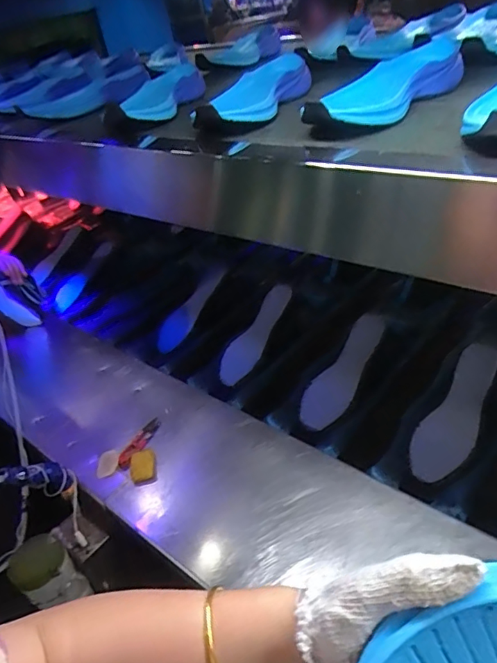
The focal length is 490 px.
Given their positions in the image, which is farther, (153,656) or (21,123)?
(21,123)

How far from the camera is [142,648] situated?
0.33m

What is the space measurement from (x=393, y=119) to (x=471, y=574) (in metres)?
0.45

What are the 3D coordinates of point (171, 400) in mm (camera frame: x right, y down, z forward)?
(-135, 121, 860)

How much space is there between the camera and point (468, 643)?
0.27m

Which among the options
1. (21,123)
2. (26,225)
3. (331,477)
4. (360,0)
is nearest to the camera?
(331,477)

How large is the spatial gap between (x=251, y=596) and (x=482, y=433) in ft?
1.63

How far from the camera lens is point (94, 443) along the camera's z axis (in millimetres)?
818

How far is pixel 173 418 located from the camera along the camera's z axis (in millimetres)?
831

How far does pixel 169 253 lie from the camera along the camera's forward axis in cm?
144.5

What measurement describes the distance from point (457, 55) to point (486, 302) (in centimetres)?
53.8

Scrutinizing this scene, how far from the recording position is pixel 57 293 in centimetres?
133.3

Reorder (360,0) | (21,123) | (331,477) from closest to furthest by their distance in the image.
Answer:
(331,477)
(21,123)
(360,0)

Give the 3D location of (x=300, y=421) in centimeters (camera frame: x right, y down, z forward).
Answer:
(8.9, 15.2, 83.5)

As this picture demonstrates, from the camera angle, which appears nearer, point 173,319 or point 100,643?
point 100,643

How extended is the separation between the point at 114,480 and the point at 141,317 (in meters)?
0.55

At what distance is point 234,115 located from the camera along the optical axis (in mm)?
566

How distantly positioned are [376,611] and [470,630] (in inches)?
2.00

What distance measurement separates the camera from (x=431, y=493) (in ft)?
2.30

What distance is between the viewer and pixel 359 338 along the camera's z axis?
2.794 feet

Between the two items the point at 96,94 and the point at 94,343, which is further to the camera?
the point at 94,343

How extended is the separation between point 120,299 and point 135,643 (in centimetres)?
100.7

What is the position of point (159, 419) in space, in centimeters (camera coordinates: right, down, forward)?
(-15.0, 14.9, 83.3)
